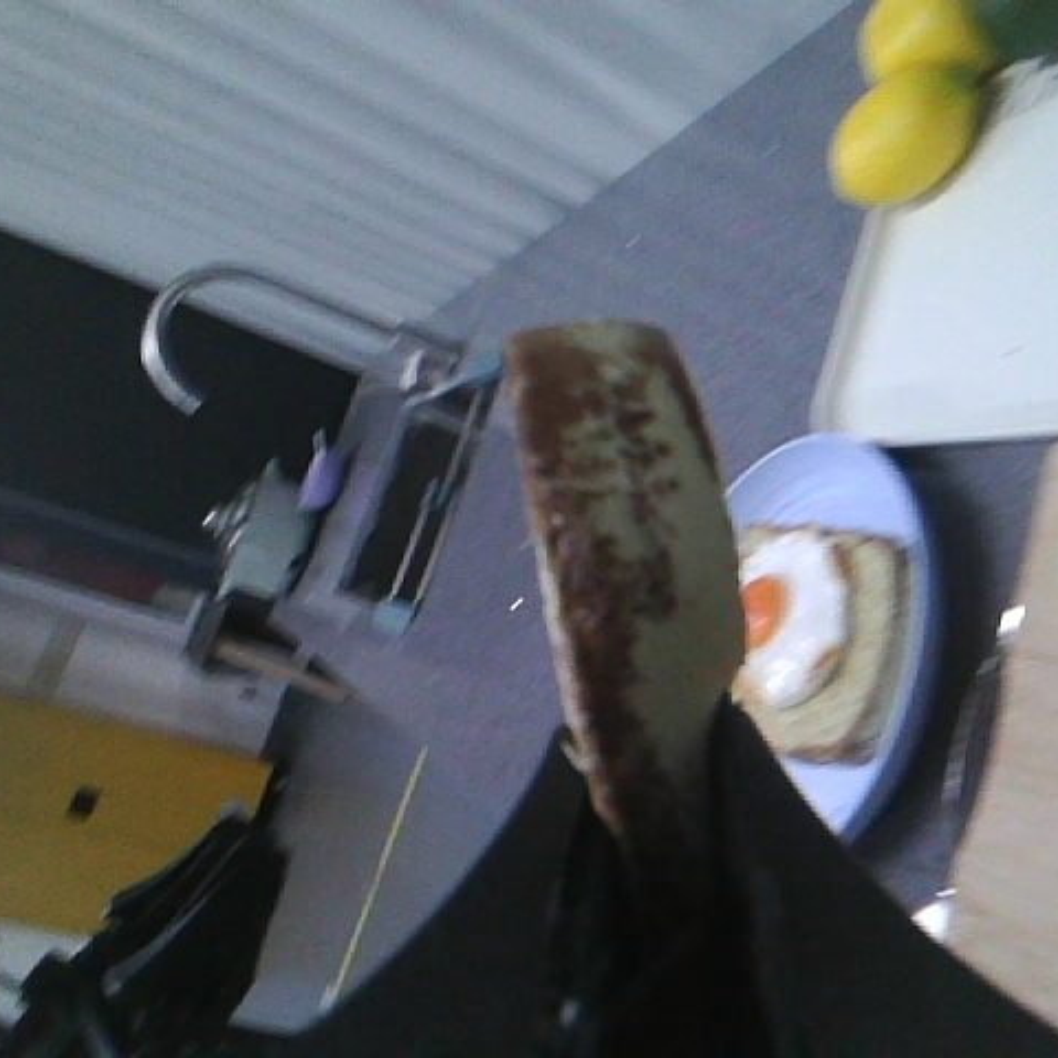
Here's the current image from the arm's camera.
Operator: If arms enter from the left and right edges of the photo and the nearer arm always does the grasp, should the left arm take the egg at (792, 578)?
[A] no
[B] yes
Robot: [A]
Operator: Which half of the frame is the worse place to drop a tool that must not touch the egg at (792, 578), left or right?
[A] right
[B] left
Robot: [A]
